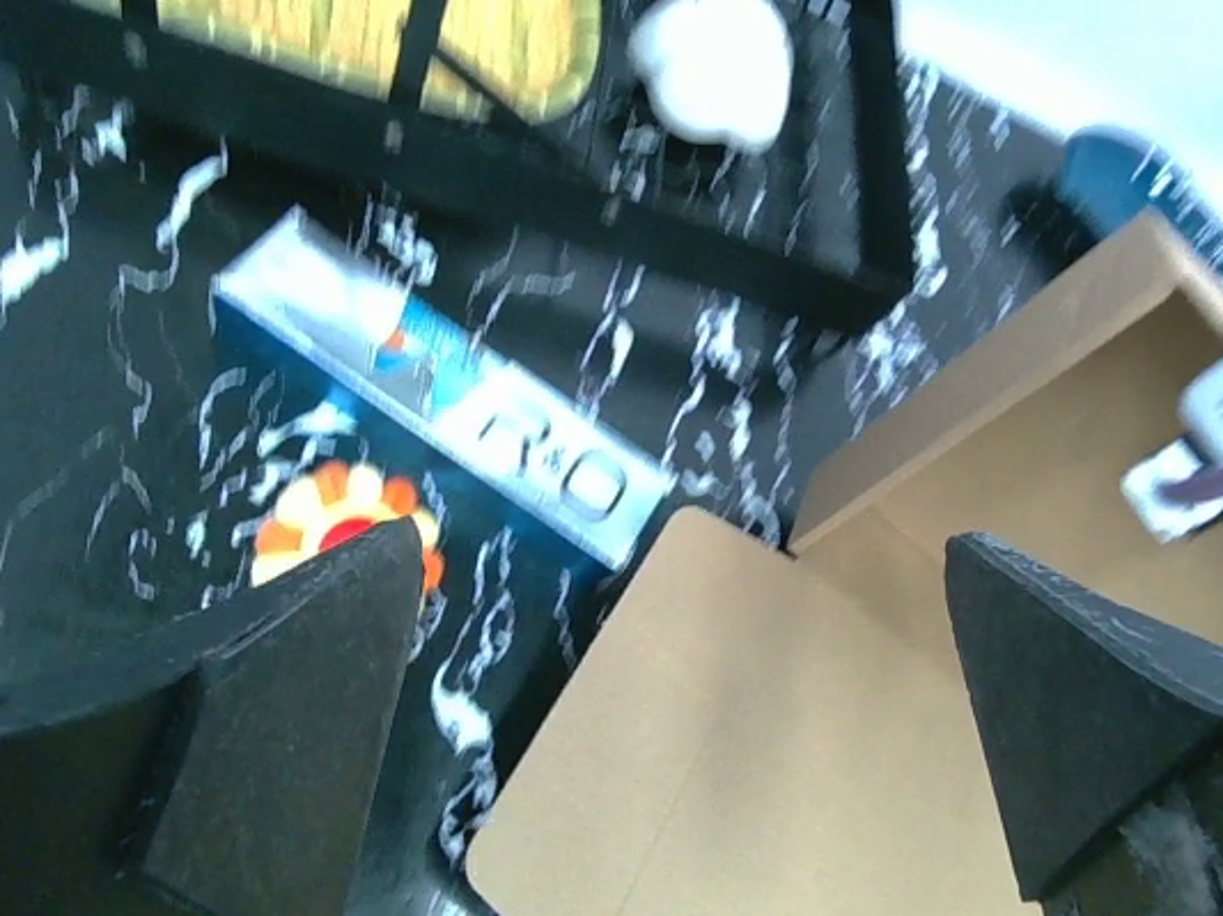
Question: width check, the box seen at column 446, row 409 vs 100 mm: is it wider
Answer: no

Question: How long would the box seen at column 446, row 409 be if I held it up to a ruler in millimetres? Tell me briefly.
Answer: I'd guess 185 mm.

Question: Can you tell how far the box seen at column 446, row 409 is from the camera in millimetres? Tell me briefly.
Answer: Estimated at 345 mm.

